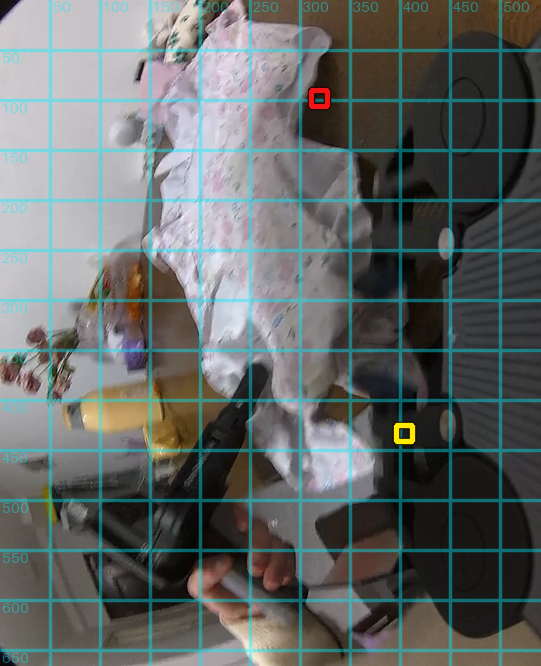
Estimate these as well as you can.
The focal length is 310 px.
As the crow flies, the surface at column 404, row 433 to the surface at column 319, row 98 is 20.9 cm.
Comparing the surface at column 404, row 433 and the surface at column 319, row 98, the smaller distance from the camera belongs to the surface at column 404, row 433.
